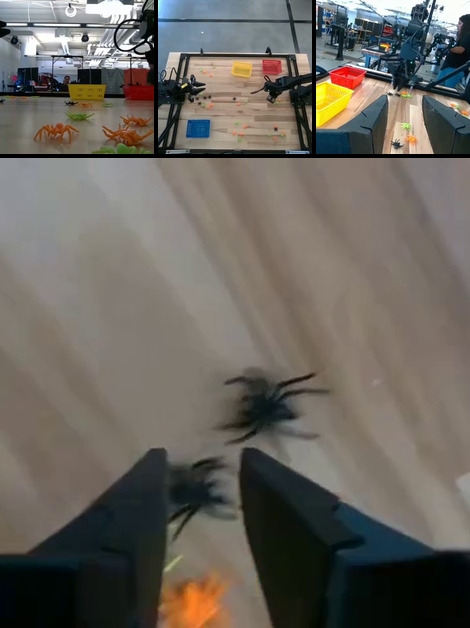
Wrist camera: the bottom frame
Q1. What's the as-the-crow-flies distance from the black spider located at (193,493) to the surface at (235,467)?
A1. ~1.7 cm

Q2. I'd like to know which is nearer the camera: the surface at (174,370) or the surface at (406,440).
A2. the surface at (174,370)

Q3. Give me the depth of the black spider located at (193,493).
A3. ~14.5 cm

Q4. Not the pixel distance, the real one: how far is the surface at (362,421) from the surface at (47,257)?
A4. ~11.4 cm

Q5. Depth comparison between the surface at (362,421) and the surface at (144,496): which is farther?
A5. the surface at (362,421)

